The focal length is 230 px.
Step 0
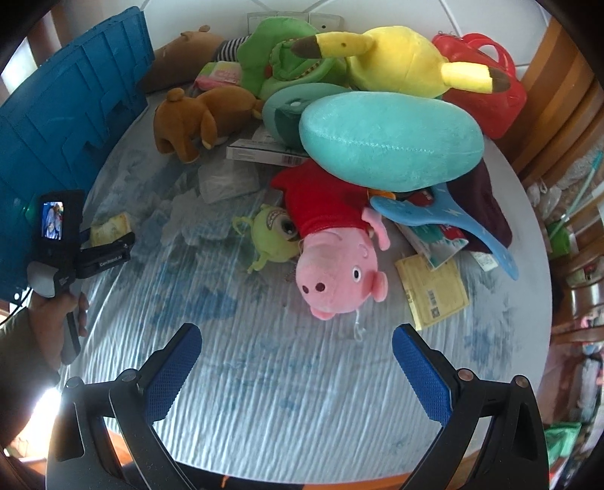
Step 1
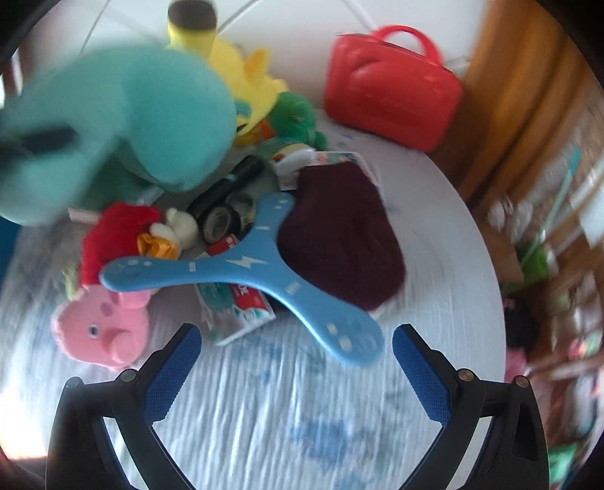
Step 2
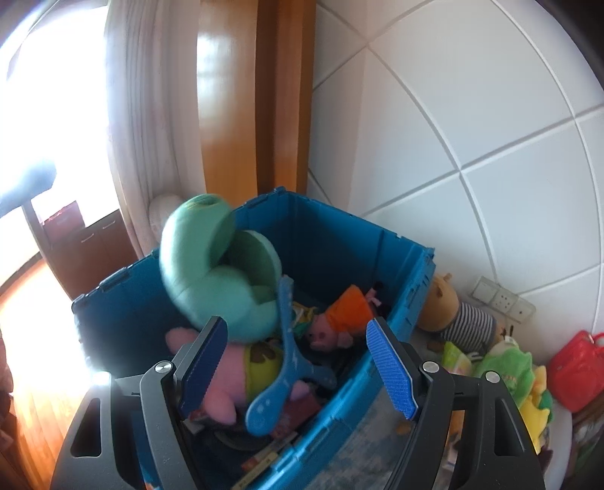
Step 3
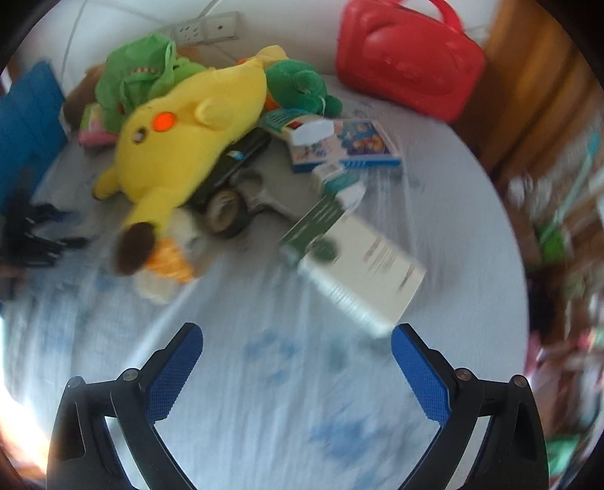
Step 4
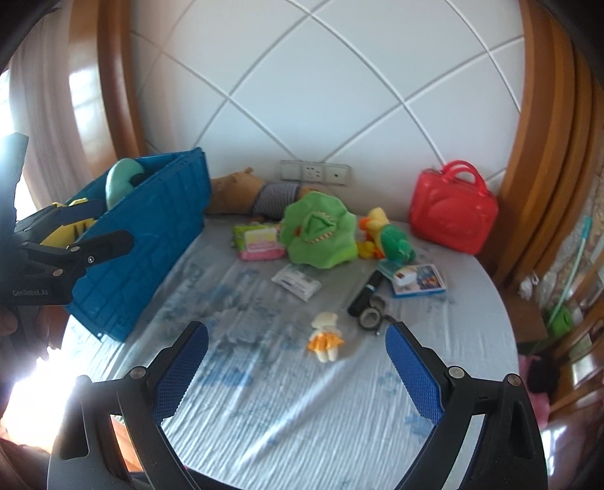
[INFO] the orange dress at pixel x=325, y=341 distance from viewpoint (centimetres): 47.0
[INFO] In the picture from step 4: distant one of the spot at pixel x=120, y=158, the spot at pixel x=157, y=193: spot at pixel x=120, y=158
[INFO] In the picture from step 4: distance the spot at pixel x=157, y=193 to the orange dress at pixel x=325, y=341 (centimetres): 52.7
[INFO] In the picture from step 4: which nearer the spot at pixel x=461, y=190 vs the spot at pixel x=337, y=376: spot at pixel x=337, y=376
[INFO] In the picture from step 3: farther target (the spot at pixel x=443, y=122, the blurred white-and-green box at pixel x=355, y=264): spot at pixel x=443, y=122
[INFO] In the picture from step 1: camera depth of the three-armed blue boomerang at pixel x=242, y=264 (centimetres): 21.3
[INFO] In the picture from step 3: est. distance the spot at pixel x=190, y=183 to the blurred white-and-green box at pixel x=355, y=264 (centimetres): 19.1
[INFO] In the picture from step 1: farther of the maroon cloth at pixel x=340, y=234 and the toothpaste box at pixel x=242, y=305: maroon cloth
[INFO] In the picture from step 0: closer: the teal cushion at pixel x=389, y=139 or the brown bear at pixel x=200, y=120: teal cushion
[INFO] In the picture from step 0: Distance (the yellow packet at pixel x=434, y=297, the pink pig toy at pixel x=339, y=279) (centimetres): 17.8
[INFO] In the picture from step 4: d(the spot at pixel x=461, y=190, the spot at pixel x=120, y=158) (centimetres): 135.6
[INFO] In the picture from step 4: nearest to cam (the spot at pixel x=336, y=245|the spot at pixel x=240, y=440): spot at pixel x=240, y=440
